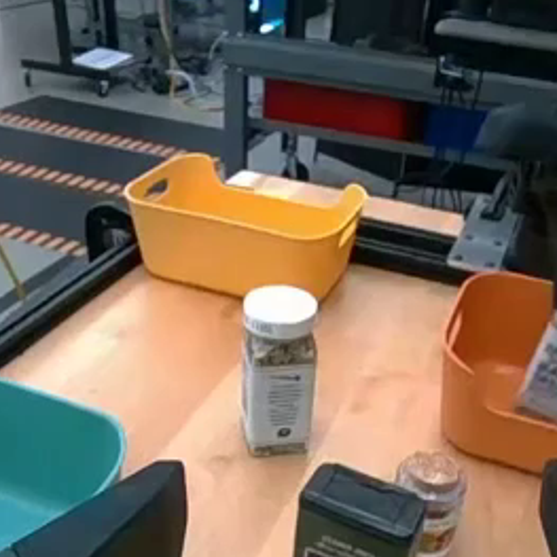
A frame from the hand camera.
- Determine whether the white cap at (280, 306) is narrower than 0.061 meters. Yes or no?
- Yes
